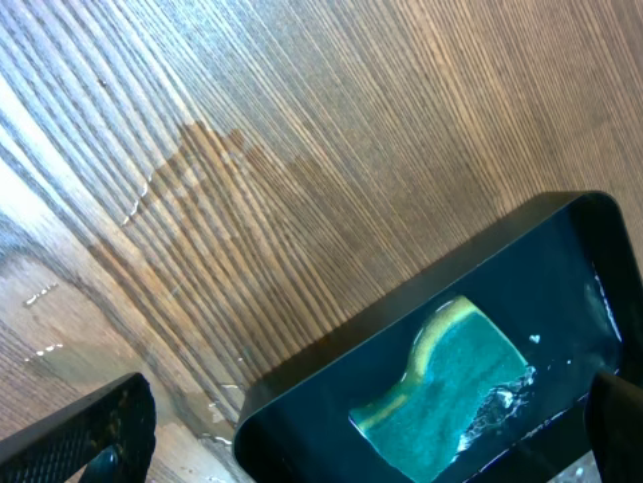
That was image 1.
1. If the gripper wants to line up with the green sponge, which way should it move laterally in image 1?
right
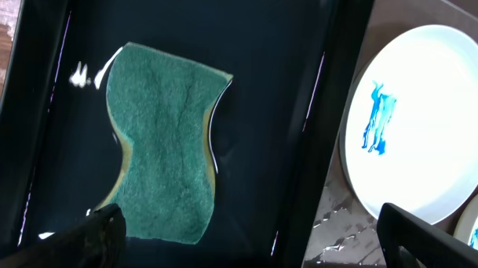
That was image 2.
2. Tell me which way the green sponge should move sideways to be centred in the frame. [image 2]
right
